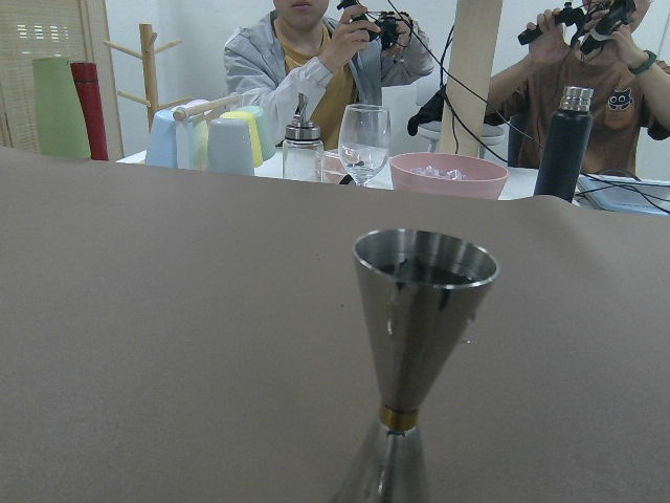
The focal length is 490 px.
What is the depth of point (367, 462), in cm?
18.9
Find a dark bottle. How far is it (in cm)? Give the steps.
Location: (563, 141)
Endpoints: (548, 137), (585, 146)
Apparent size = √((585 - 548)² + (146 - 137)²) = 38 px
Physical size ≈ 6.6 cm
Depth = focal length × physical size / apparent size = 490 × 6.6 / 38 = 85.1 cm
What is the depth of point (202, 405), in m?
0.254
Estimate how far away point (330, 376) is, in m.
0.282
